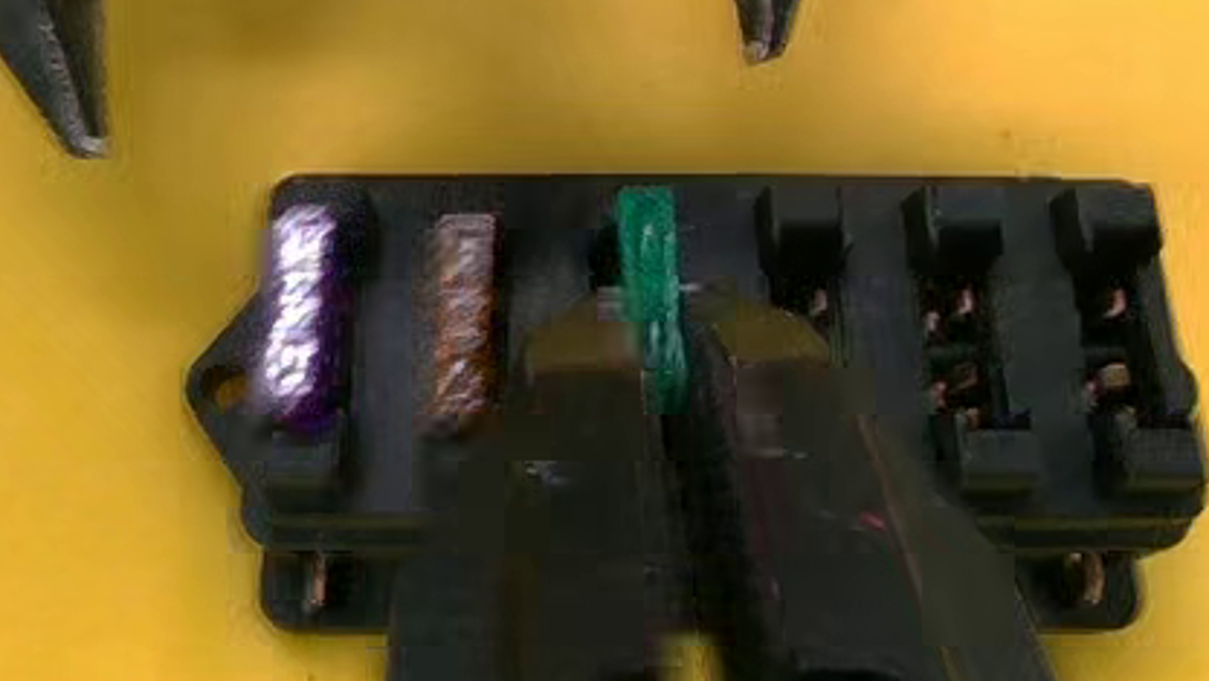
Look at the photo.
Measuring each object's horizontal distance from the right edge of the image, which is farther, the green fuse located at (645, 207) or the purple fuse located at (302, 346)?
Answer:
the purple fuse
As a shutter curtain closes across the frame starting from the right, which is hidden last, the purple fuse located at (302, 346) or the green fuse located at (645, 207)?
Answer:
the purple fuse
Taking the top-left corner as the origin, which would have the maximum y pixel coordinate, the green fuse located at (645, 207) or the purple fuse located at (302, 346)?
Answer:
the purple fuse
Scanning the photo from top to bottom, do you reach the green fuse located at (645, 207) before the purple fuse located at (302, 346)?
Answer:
yes
